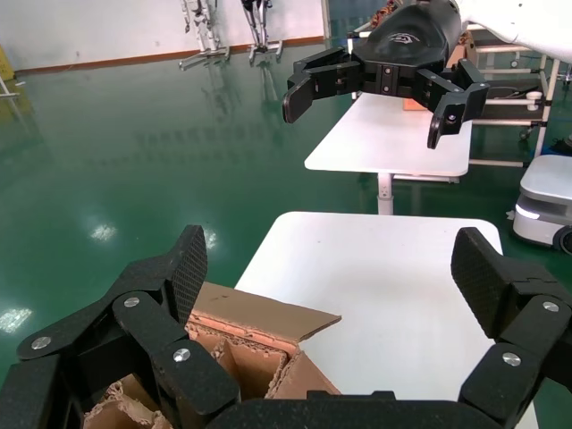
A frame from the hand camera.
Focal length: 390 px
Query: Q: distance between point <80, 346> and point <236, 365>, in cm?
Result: I'd say 36.6 cm.
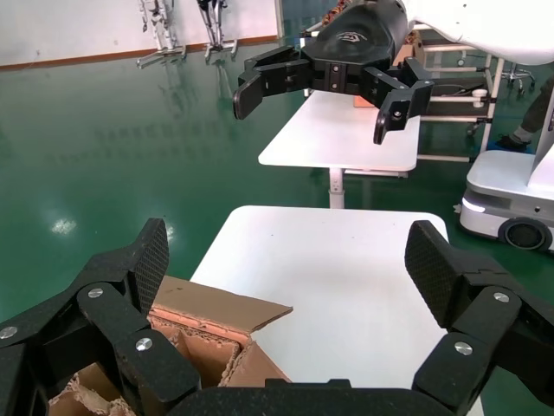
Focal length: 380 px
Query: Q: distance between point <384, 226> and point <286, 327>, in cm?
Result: I'd say 38.9 cm.
